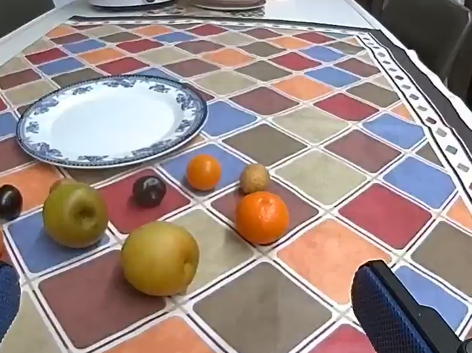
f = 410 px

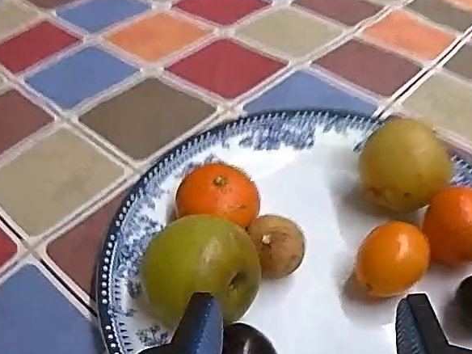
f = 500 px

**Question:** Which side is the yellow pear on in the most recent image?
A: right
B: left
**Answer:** A

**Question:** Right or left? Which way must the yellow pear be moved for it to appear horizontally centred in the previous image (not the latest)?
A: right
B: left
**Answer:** A

